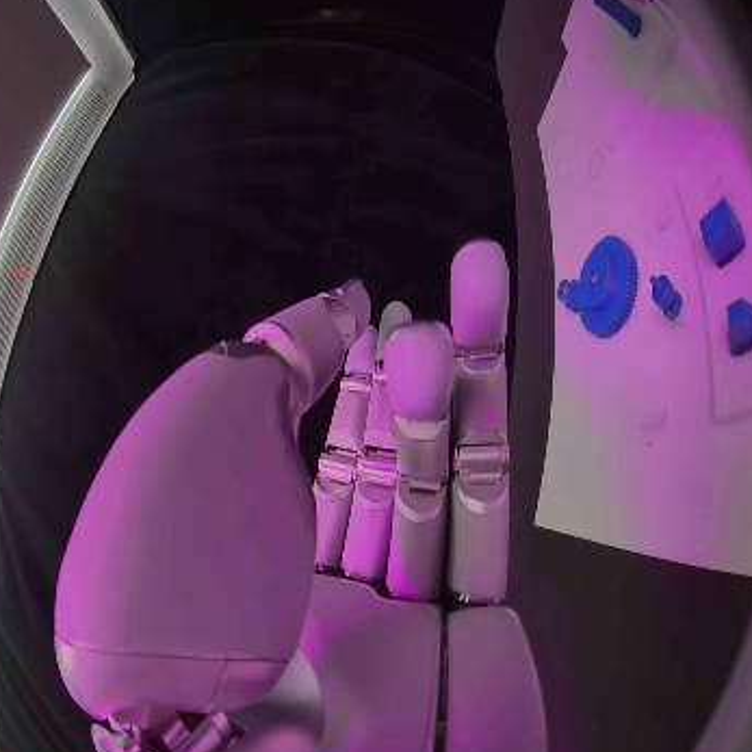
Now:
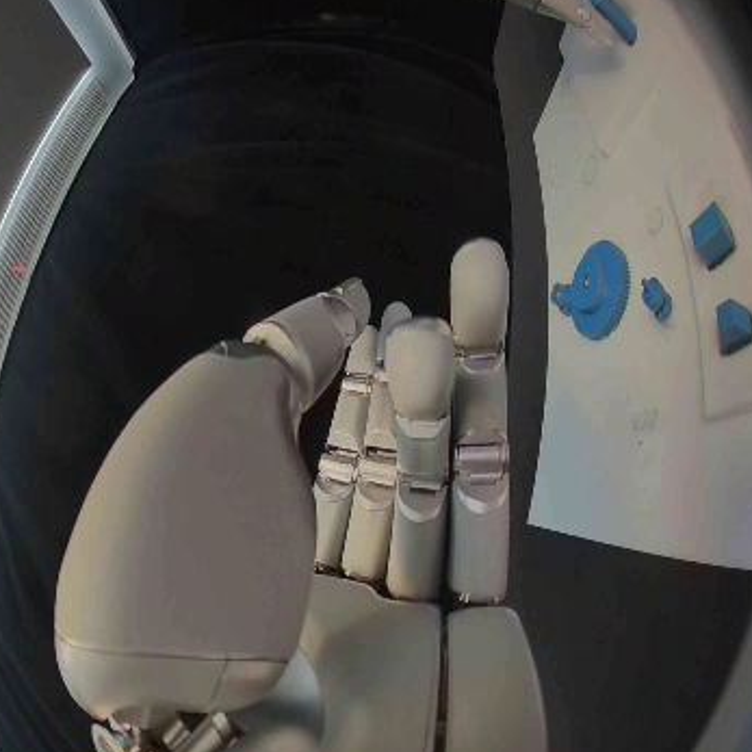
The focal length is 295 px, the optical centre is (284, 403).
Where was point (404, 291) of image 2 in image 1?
[407, 287]
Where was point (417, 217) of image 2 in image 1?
[420, 213]
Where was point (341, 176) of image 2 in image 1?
[343, 173]
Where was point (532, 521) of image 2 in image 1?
[536, 521]
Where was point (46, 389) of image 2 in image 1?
[50, 390]
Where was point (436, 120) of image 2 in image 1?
[438, 114]
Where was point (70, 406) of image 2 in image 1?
[74, 407]
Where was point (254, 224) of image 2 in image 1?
[256, 222]
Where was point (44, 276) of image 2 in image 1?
[47, 278]
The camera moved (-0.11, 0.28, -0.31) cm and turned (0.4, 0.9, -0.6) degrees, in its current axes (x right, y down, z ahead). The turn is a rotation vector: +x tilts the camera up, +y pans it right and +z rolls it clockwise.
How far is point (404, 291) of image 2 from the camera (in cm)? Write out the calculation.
In image 1: (407, 287)
Lens distortion: too large to triangulate
Depth by eye ~ 64.7 cm
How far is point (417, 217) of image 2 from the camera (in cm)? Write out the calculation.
In image 1: (420, 213)
Lens distortion: too large to triangulate
Depth by eye ~ 67.0 cm
